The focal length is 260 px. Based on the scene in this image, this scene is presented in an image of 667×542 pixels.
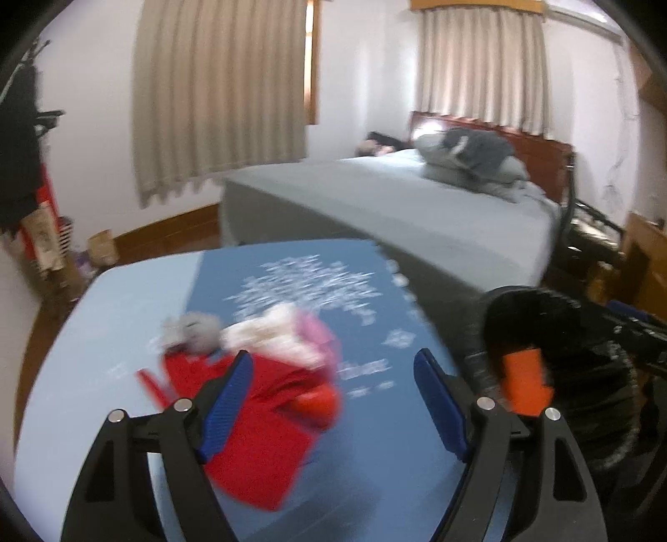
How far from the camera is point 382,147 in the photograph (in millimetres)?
2503

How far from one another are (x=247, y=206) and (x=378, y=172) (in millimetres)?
827

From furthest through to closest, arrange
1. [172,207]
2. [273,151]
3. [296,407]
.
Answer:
[273,151] → [172,207] → [296,407]

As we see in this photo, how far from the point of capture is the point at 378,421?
0.201 m

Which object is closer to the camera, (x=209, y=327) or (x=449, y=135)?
(x=209, y=327)

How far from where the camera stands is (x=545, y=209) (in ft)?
3.993

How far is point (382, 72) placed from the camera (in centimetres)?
231.4

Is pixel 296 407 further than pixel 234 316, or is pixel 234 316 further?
pixel 234 316

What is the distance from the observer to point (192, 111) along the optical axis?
1375 mm

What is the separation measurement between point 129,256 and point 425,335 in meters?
2.138

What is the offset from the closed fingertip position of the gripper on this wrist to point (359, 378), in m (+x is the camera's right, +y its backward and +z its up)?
(0.026, -0.111, -0.060)

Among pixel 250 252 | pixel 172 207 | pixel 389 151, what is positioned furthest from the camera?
pixel 389 151

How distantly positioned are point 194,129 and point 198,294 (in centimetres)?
183.2

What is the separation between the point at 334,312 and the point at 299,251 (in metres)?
0.173

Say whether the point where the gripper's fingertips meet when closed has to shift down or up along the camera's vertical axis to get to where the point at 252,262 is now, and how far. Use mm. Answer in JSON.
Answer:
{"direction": "up", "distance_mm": 71}

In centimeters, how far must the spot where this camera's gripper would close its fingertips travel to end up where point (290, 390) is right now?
5.7

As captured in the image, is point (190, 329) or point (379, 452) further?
point (190, 329)

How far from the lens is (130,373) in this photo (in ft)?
0.701

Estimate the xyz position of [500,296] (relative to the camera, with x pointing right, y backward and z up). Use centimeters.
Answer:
(25.1, -32.4, -1.9)

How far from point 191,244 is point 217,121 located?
3.280 ft

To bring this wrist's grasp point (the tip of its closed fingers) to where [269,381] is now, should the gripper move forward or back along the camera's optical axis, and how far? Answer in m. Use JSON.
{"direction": "forward", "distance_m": 0.029}

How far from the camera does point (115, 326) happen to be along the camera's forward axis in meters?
0.269

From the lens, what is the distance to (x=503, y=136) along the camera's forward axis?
5.425 ft

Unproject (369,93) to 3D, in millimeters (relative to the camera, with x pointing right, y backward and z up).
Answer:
(431, -2410, 2281)

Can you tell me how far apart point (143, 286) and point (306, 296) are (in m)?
0.290

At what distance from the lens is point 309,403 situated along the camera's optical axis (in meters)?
0.162

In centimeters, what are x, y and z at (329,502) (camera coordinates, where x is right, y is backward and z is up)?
(-0.3, -13.9, -16.3)
